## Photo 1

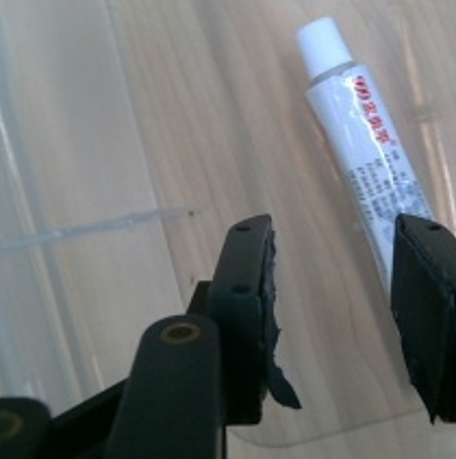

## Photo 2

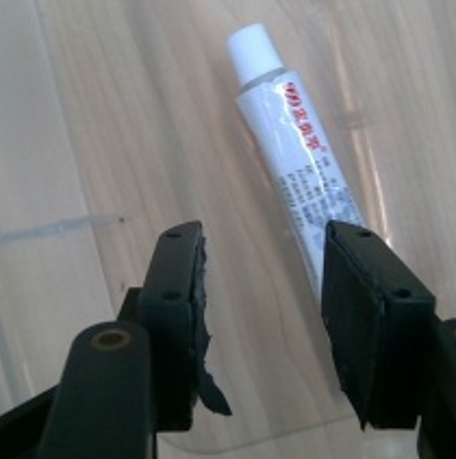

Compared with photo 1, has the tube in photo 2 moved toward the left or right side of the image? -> left
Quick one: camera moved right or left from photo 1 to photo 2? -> right
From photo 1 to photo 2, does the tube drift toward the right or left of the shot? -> left
